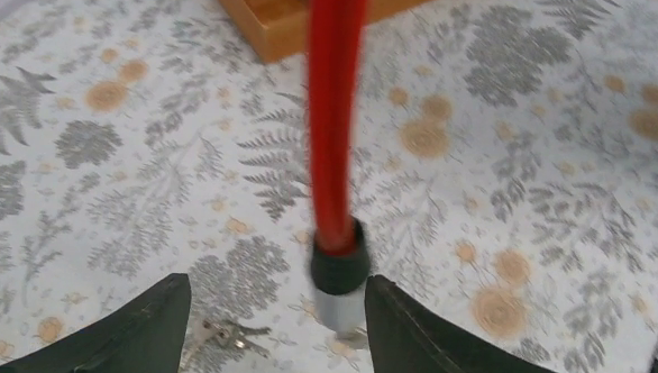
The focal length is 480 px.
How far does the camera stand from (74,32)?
0.517 meters

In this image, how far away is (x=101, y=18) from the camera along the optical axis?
1.743ft

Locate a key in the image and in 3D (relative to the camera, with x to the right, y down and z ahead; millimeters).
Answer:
(228, 336), at (-76, 113, 352)

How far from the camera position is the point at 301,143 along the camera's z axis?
0.455m

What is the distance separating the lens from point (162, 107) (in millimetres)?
468

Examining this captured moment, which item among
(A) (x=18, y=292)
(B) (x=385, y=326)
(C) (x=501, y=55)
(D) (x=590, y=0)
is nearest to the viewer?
(B) (x=385, y=326)

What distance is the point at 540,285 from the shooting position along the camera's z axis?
1.293 feet

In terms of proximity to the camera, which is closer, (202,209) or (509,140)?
(202,209)

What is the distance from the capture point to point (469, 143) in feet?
1.534

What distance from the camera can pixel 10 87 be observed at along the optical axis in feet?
1.542

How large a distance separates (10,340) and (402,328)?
1.176 feet

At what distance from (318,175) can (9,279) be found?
357mm

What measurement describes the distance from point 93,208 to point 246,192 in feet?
0.439

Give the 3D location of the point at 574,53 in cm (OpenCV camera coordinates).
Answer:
(25.6, -13.9, 54.2)

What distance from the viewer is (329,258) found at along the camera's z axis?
16.0cm

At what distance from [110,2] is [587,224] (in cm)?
54.3

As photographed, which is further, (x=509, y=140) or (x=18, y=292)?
(x=509, y=140)

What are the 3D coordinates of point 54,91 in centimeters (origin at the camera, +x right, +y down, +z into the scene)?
(-27.8, -9.6, 47.1)
